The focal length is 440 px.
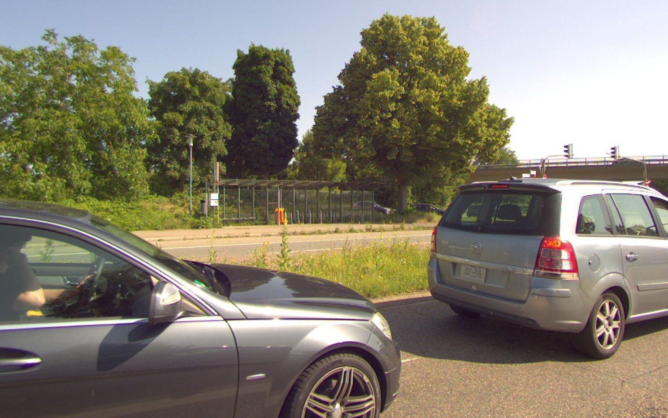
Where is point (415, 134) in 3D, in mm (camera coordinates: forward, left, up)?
(30130, -5502, 4823)

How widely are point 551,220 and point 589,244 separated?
48 cm

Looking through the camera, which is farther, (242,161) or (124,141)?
(242,161)

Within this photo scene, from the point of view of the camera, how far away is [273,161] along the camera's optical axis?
111 feet

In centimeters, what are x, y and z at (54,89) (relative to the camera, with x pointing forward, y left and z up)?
(2736, 1819, 746)

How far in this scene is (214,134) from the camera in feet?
96.1

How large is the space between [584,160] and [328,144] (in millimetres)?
50624

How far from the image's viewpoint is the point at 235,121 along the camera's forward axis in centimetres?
3591

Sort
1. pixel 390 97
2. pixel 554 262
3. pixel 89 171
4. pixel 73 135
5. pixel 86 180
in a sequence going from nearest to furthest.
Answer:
pixel 554 262 < pixel 73 135 < pixel 86 180 < pixel 89 171 < pixel 390 97

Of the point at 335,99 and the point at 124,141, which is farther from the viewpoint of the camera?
the point at 335,99

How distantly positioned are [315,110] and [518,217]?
2760 cm

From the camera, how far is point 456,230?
482 centimetres

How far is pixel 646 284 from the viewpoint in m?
4.65

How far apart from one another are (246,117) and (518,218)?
98.1 feet

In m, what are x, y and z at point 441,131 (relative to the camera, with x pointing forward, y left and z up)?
(28.15, -6.78, 4.68)

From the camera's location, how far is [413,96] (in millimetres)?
27931

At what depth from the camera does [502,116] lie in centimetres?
3088

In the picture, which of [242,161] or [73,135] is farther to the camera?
[242,161]

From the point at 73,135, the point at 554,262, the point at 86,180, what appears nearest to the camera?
the point at 554,262

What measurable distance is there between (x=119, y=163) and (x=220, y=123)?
935cm

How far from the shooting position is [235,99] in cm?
3220

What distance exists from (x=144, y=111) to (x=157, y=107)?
2365mm

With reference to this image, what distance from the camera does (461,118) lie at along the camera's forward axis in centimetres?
2794
